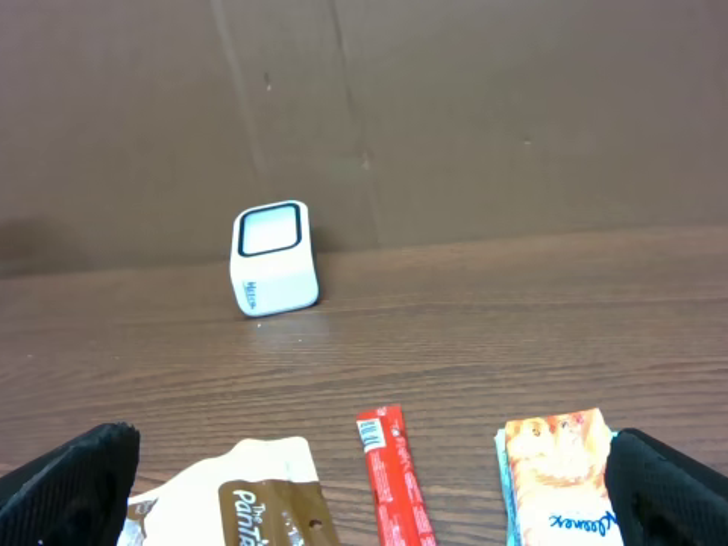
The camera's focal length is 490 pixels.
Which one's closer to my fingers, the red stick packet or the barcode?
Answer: The red stick packet
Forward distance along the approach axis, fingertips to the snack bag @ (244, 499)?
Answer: 0.131 metres
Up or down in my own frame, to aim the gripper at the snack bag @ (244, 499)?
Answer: Down
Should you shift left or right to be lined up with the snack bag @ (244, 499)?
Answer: Left
